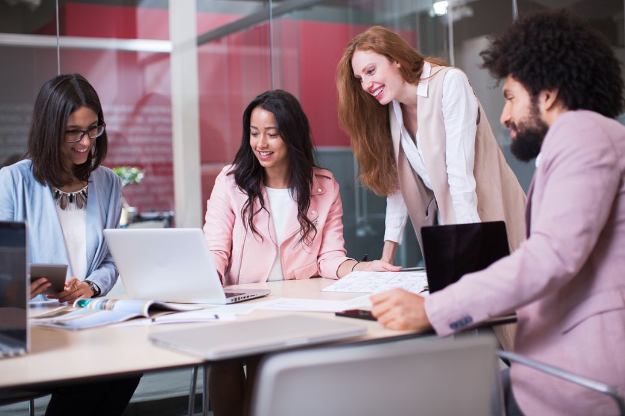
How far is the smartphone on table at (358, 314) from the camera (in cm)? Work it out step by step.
Edges: (335, 313), (376, 318)
Actual size ≈ 11.0 cm
Apparent size = √((376 − 335)² + (318 − 313)²) = 41 px
Focal length ≈ 660 px
Distance = focal length × actual size ÷ apparent size = 660 × 11.0 ÷ 41 = 177.1 cm
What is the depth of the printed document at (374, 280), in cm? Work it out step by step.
Edges: (324, 288), (426, 288)
Actual size ≈ 35.4 cm
Apparent size = 426 − 324 = 102 px
Distance = focal length × actual size ÷ apparent size = 660 × 35.4 ÷ 102 = 229.1 cm
